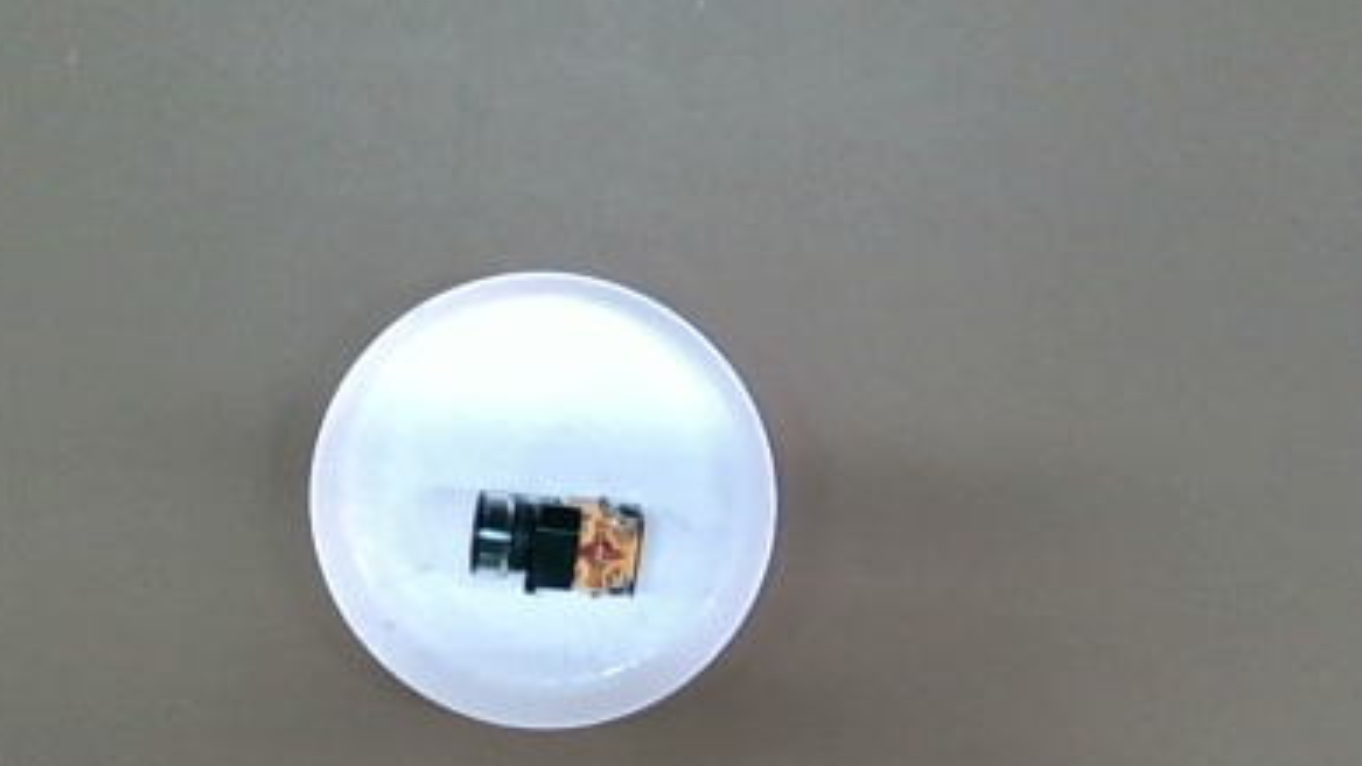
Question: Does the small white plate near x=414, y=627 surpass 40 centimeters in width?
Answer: no

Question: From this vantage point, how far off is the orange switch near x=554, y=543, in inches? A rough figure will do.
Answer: 21 inches

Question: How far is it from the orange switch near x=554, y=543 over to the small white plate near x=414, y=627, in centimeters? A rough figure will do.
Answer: 8 centimeters

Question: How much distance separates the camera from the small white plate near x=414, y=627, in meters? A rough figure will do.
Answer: 0.56 meters

